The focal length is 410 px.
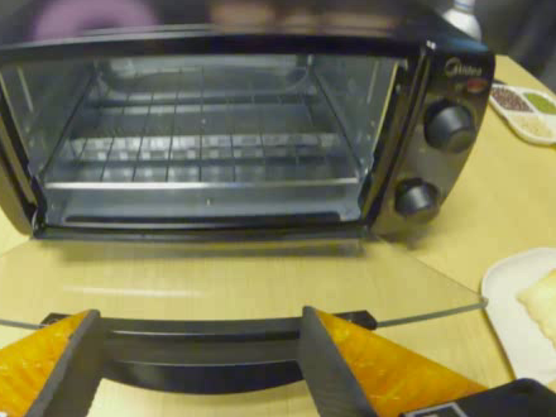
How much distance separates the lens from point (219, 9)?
0.771ft

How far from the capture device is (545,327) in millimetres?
295

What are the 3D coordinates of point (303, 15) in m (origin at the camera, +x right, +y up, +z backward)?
(0.020, 0.137, -0.234)

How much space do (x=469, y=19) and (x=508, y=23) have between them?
42.1cm

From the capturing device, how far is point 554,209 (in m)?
0.41

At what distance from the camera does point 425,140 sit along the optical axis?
10.55 inches

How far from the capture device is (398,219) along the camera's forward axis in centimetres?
32.7

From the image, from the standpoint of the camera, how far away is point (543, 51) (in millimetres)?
770

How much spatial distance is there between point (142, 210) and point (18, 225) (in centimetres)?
10.4

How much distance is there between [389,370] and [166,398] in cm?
20.1

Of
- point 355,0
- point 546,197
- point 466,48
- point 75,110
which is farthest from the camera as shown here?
point 546,197

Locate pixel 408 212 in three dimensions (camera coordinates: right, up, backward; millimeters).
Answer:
(100, -6, -307)

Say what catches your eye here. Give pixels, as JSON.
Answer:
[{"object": "toaster oven", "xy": [219, 120]}]

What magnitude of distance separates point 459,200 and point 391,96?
20.9 centimetres

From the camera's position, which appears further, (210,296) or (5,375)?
(210,296)

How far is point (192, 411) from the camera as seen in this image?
24.5 cm

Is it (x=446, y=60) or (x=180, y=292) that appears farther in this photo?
(x=180, y=292)

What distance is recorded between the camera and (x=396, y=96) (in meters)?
0.25
